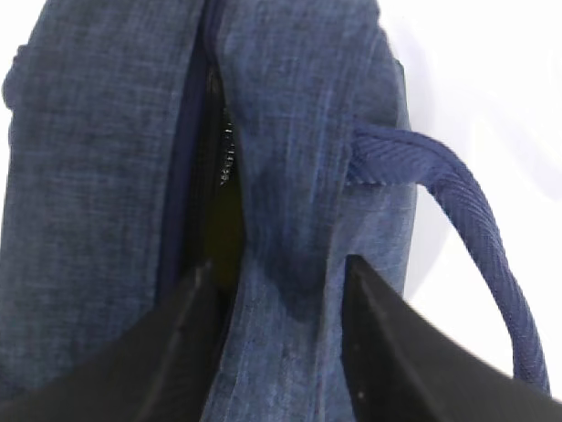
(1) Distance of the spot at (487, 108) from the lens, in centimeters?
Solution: 26.3 centimeters
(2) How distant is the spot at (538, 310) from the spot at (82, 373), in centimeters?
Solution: 26.2 centimeters
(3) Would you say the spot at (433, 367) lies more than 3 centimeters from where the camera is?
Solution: Yes
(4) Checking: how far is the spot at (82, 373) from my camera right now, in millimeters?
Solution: 70 millimeters
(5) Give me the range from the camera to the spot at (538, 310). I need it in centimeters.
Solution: 26.1 centimeters
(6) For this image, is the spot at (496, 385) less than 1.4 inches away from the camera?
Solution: No
